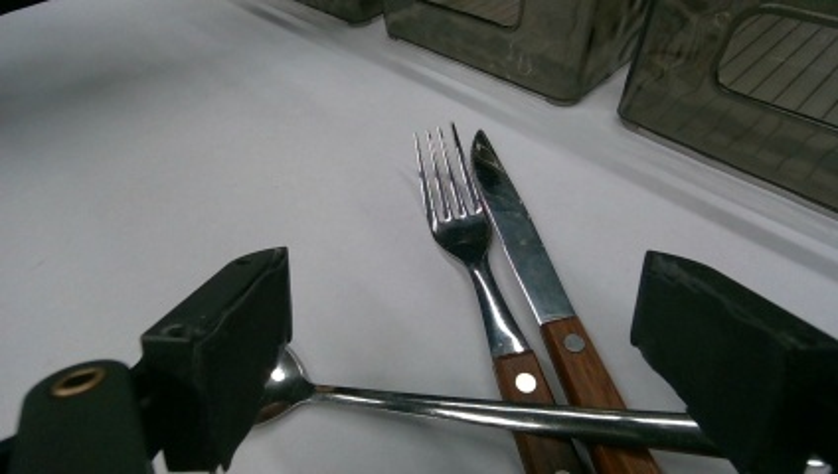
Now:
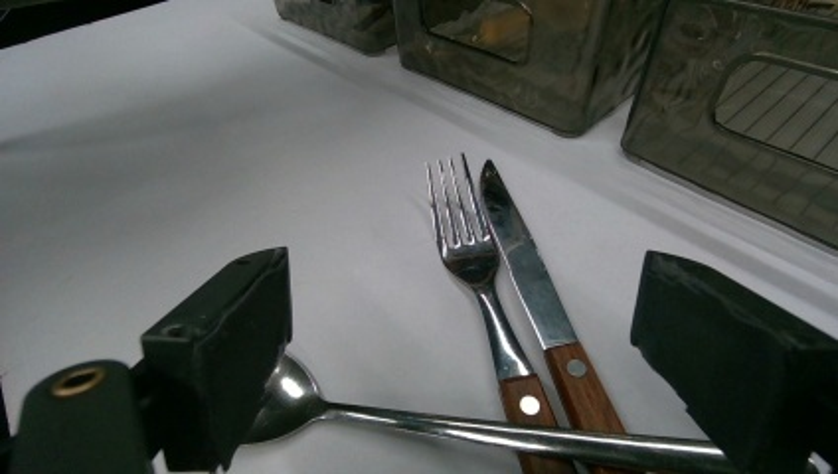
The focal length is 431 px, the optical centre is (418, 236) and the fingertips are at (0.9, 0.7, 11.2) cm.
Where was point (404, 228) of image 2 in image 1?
[391, 201]
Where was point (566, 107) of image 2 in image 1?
[560, 74]
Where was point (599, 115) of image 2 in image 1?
[595, 82]
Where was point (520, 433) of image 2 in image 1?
[516, 412]
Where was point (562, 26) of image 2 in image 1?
out of view
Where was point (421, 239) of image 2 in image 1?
[411, 213]
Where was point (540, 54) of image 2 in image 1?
[534, 18]
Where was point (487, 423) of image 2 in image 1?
[481, 402]
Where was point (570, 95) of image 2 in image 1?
[565, 61]
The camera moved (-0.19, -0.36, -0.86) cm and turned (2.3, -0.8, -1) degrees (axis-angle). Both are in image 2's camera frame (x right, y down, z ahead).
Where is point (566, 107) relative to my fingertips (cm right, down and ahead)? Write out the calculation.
Match in image 1: (560, 74)
Lens distortion: small
Without the rotation = (560, 74) rotated by (-2.3, 0.8, 1) degrees = (567, 95)
Disparity in y = 95 - 107 = -12 px
Pixels from centre = 95 - 236 = -141 px
Depth = (focal length · move down - pixels from centre · move ahead) / disparity = (431 · (-0.36) - (-141) · (-0.86)) / (-12) = (-155.16 - 121.26) / (-12) = -276.42 / (-12) = 23.0 cm
Right of the camera = (x - centre x) · depth / focal length = (566 - 418) · 23.0 / 431 = 7.9 cm
Down from the camera = (y - centre y) · depth / focal length = (107 - 236) · 23.0 / 431 = -6.9 cm
Offset = (right, down, depth) - fingertips = (7.9, -6.9, 23.0) - (0.9, 0.7, 11.2) = (7.0, -7.6, 11.8) cm
Is that point where the fingertips would close? no
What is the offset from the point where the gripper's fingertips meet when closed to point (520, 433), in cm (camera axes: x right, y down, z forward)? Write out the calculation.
Match in image 1: (516, 412)
Lens distortion: small
Without the rotation = (516, 412) rotated by (-2.3, 0.8, 1) degrees = (521, 435)
Disparity in y = 435 - 433 = 2 px, too small to triangulate
Depth by eye ≈ 12.3 cm
Right of the camera = (x - centre x) · depth / focal length = (520 - 418) · 12.3 / 431 = 2.9 cm
Down from the camera = (y - centre y) · depth / focal length = (433 - 236) · 12.3 / 431 = 5.6 cm
Offset = (right, down, depth) - fingertips = (2.9, 5.6, 12.3) - (0.9, 0.7, 11.2) = (2.0, 4.9, 1.1) cm
Is that point where the fingertips would close? no
